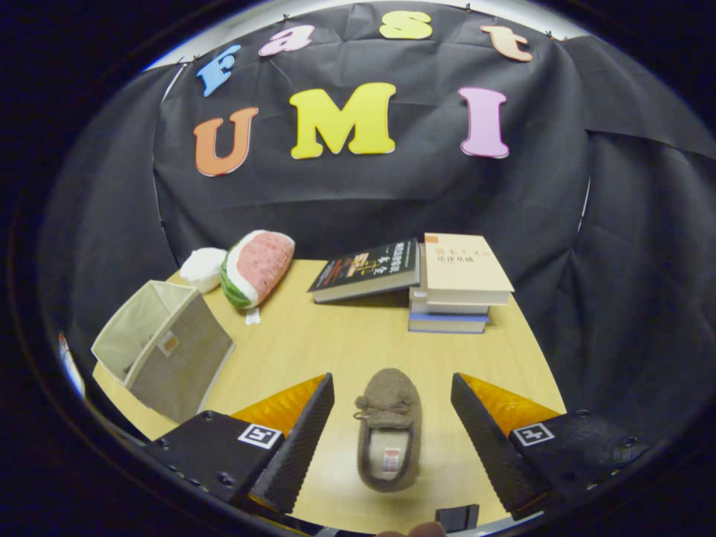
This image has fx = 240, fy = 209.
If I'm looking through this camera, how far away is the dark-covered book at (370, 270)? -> 52.7 cm.
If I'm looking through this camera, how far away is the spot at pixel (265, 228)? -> 85.2 cm.
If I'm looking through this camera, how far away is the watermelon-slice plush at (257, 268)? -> 56.1 cm.
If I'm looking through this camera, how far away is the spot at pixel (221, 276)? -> 52.2 cm.
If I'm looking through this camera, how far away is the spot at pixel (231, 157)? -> 73.3 cm.
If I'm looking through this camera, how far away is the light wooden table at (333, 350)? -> 42.7 cm.
